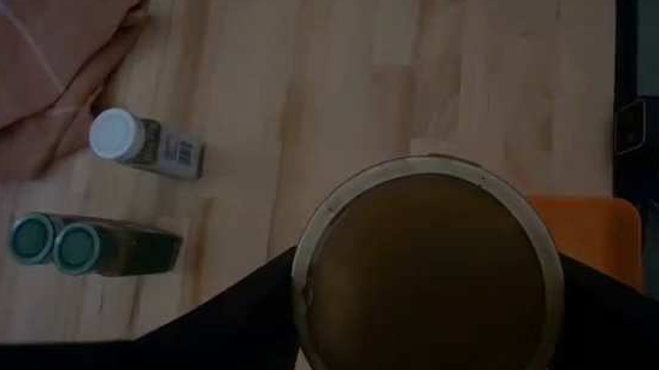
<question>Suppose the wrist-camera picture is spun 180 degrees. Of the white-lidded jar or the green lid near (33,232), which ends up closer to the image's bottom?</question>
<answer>the white-lidded jar</answer>
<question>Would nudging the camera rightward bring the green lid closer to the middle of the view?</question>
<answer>no</answer>
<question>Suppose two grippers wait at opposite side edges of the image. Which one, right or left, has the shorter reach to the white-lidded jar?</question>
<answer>left</answer>
